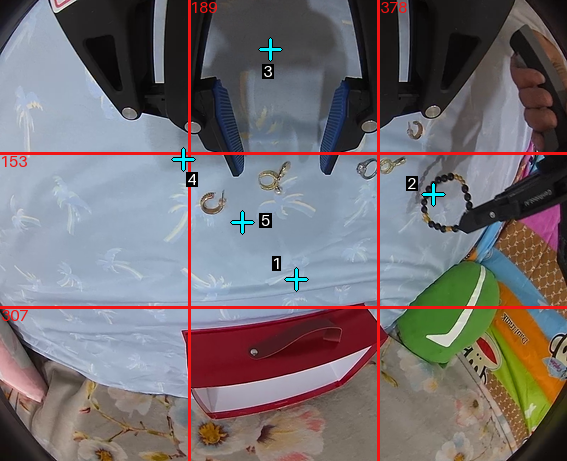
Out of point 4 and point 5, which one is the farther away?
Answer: Point 5.
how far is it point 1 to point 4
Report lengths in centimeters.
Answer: 18.1 centimeters.
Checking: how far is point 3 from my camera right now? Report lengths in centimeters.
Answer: 10.1 centimeters.
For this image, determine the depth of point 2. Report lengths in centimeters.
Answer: 23.6 centimeters.
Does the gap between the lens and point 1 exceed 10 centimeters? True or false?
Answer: True.
